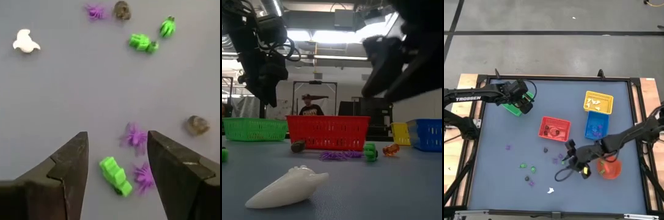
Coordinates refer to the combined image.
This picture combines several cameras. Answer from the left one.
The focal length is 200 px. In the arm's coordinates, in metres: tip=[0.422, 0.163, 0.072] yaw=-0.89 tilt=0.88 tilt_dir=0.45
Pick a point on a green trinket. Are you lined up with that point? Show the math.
Green trinket: at (115, 174)
Where the gripper would land if lowered vertically: (87, 168)
Offset right in the picture: about 0.019 m
Offset up in the picture: about -0.007 m
Picture right, in the arm's axes = (cos(yaw), sin(yaw)) = (cos(-0.89), sin(-0.89)) = (0.629, -0.777)
Picture up, in the arm's axes = (-sin(yaw), cos(yaw)) = (0.777, 0.629)
Move = offset right * picture right + offset up * picture up = 0.019 * (0.629, -0.777) + (-0.007) * (0.777, 0.629) = (0.007, -0.019) m
New position = tip + move = (0.422, 0.163) + (0.007, -0.019) = (0.429, 0.144) m
Length of the move = sqrt(0.007^2 + (-0.019)^2) = 0.02025 m
Lined up (within 0.02 m)? 0.02025 >= 0.02, so no
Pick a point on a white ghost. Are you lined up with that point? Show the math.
White ghost: at (26, 42)
Where the gripper would land if lowered vertically: (87, 168)
Offset right in the picture: about -0.068 m
Offset up in the picture: about 0.113 m
Picture right, in the arm's axes = (cos(yaw), sin(yaw)) = (cos(-0.89), sin(-0.89)) = (0.629, -0.777)
Picture up, in the arm's axes = (-sin(yaw), cos(yaw)) = (0.777, 0.629)
Move = offset right * picture right + offset up * picture up = -0.068 * (0.629, -0.777) + 0.113 * (0.777, 0.629) = (0.045, 0.124) m
New position = tip + move = (0.422, 0.163) + (0.045, 0.124) = (0.467, 0.287) m
Length of the move = sqrt(0.045^2 + 0.124^2) = 0.132 m
Lined up (within 0.02 m)? 0.132 >= 0.02, so no
